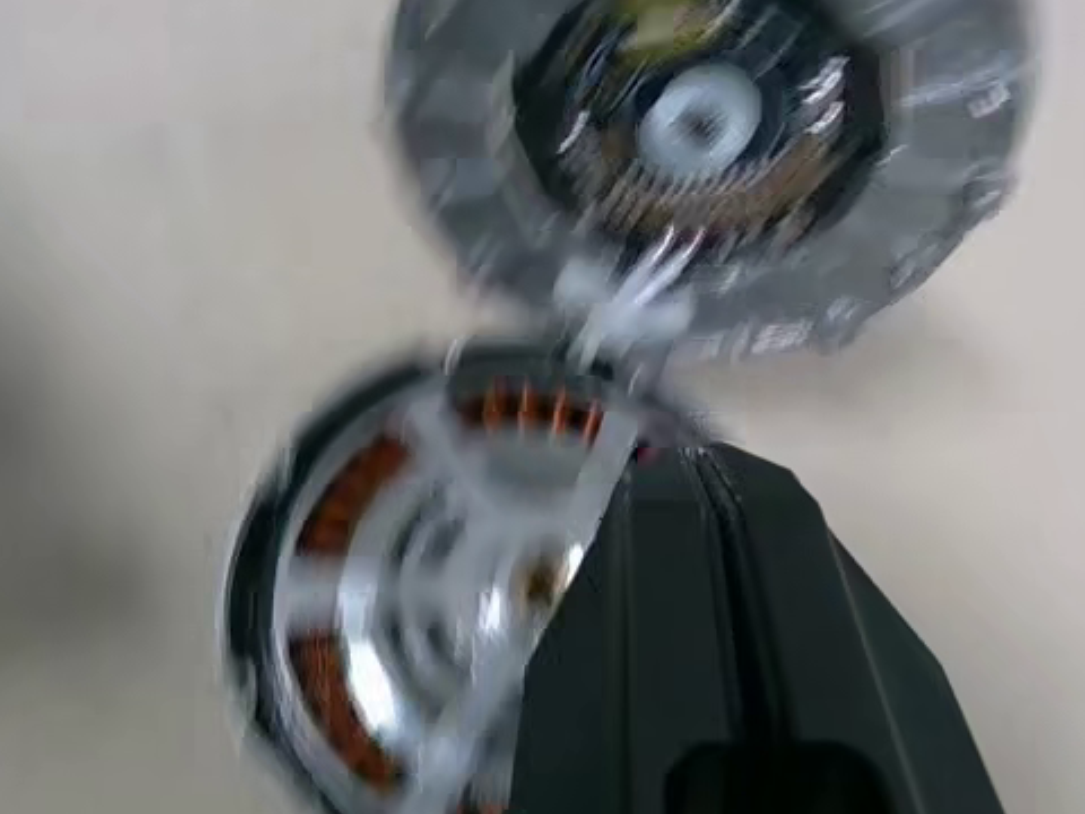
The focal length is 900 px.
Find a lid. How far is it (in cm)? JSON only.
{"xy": [708, 80], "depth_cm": 13.2}
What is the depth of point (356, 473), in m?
0.15
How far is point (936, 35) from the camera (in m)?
0.12
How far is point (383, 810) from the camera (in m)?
0.12
